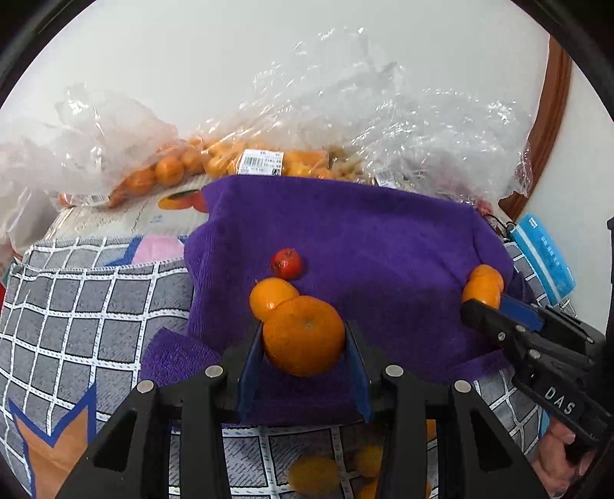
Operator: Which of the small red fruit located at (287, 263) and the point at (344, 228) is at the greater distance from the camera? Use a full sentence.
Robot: Of the small red fruit located at (287, 263) and the point at (344, 228), the more remote from the camera is the point at (344, 228).
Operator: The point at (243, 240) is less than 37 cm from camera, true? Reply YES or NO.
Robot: YES
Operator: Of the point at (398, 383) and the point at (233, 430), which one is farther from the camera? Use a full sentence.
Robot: In this photo, of the point at (233, 430) and the point at (398, 383), the more distant one is the point at (233, 430).
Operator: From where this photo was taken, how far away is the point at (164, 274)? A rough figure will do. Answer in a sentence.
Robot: The distance between the camera and the point at (164, 274) comes out to 17 cm.
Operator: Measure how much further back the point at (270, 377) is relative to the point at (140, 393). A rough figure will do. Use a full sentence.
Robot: Seen from the camera, the point at (270, 377) lies further off than the point at (140, 393) by about 7 cm.
